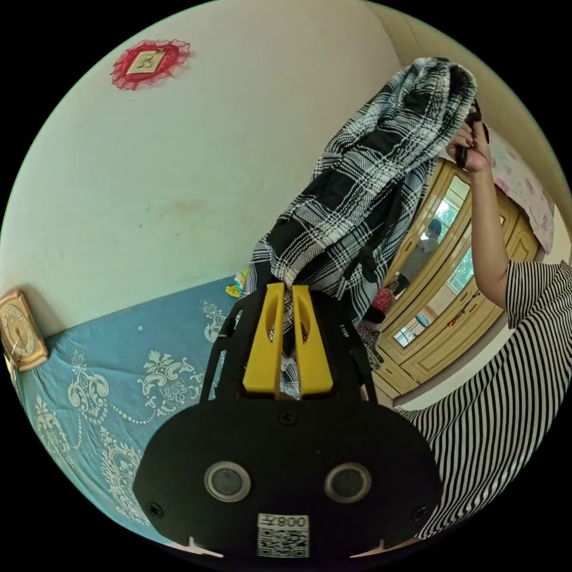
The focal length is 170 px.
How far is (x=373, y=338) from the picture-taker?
104.6cm

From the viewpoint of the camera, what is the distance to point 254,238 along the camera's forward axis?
1.310 metres

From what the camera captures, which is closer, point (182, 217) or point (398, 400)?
point (182, 217)

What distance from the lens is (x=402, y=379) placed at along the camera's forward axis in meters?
1.668

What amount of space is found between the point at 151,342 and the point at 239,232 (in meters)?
0.919

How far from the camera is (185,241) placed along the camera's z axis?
0.857m

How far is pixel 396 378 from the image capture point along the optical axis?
1.702 meters

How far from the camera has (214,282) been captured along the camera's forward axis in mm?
1254

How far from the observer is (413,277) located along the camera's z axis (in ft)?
4.437

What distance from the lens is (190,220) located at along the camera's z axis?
0.801 m

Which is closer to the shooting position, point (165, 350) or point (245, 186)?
point (165, 350)

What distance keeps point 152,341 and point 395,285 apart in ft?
6.656

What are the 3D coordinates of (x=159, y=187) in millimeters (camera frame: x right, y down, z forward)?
(-606, -488, 555)

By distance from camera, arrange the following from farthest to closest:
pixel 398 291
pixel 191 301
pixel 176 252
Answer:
1. pixel 398 291
2. pixel 191 301
3. pixel 176 252

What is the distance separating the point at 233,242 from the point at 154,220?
599 mm

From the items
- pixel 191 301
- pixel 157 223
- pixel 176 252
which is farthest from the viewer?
pixel 191 301

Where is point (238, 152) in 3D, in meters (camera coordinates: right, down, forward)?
(-0.279, -0.776, 0.716)

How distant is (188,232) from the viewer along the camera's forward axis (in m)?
0.837

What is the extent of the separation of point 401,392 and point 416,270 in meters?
1.656

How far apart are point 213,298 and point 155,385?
702 millimetres

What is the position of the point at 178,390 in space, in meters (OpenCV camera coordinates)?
(-0.538, 0.480, 0.626)

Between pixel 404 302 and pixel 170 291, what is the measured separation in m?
2.004

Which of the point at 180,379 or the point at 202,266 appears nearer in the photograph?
the point at 180,379
